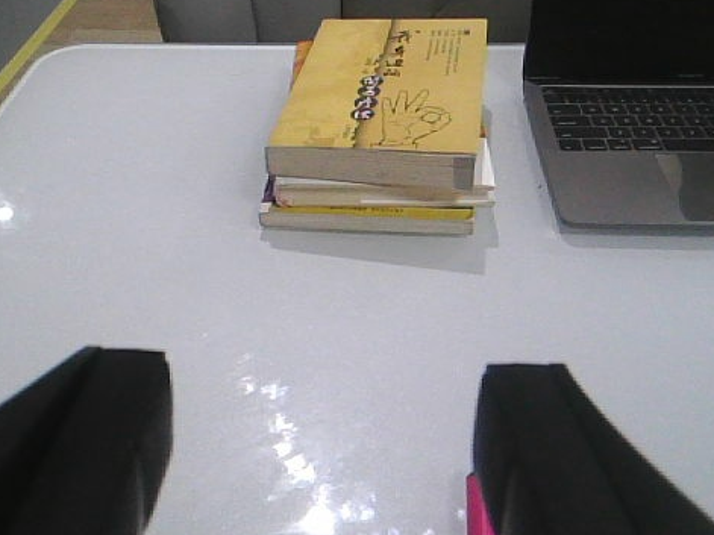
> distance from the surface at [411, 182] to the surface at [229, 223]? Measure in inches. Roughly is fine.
5
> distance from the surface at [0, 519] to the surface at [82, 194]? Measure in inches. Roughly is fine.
21
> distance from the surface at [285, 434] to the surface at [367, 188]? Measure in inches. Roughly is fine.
7
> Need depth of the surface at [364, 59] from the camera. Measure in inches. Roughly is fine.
23
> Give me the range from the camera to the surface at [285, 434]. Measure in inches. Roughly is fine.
16
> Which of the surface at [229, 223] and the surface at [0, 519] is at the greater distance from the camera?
surface at [229, 223]
